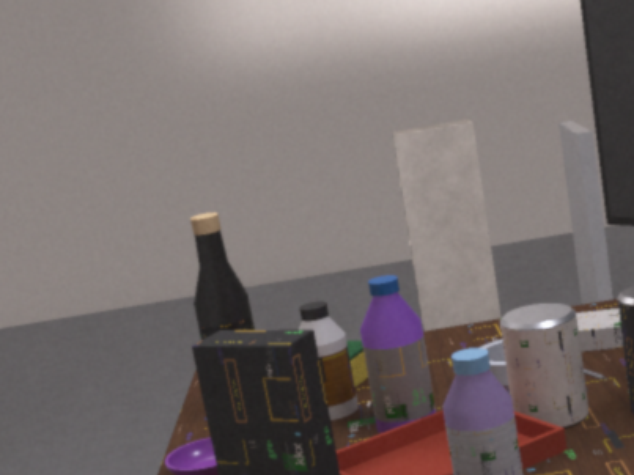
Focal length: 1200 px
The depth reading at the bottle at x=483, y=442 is 37.5 in.
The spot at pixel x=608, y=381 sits 48.9 in from the camera.
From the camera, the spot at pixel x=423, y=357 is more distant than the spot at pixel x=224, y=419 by 7.7 in.
